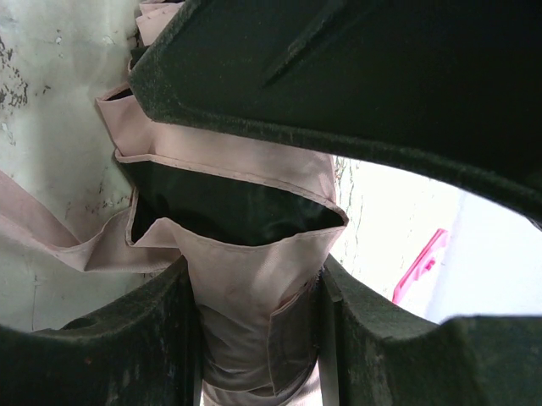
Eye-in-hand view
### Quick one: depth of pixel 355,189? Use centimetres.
It's 26.3 cm away.

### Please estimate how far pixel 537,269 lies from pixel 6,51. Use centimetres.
66.2 cm

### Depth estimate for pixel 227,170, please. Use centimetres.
Around 9.3 cm.

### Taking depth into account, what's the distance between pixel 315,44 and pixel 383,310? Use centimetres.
Just about 5.6 cm.

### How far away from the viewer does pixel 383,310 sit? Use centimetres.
Roughly 7.9 cm from the viewpoint.

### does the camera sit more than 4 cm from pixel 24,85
Yes.

